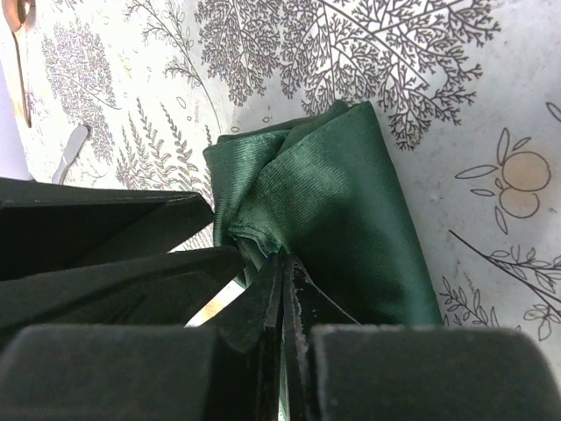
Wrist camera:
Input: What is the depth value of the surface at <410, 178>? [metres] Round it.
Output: The depth is 0.11 m.
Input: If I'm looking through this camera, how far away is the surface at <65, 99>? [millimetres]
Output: It's about 329 mm away.
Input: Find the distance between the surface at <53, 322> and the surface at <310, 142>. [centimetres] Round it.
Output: The distance is about 8 cm.
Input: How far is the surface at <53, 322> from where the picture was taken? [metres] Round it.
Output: That's 0.09 m.
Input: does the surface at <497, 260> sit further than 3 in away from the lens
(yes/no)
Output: Yes.
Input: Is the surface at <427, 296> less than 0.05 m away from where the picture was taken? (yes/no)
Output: No.
